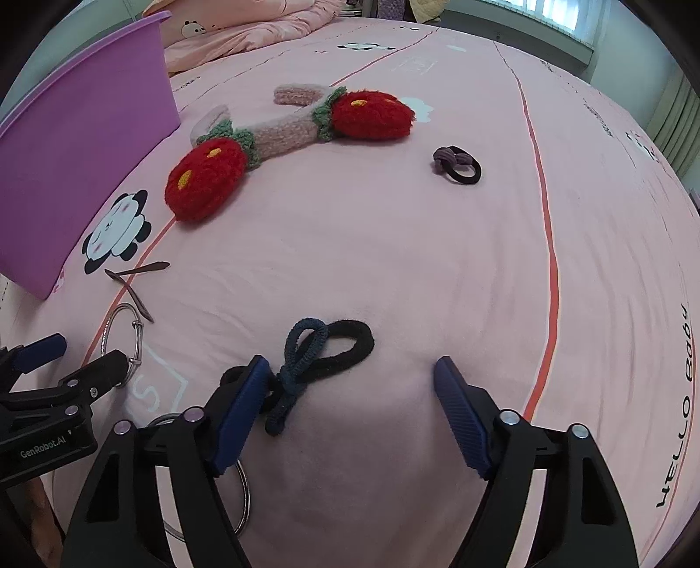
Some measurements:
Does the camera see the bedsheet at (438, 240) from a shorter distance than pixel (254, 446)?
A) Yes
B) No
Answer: B
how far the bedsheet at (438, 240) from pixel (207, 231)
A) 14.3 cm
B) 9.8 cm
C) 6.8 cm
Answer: A
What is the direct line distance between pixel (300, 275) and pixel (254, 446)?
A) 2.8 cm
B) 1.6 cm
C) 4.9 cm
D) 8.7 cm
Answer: D
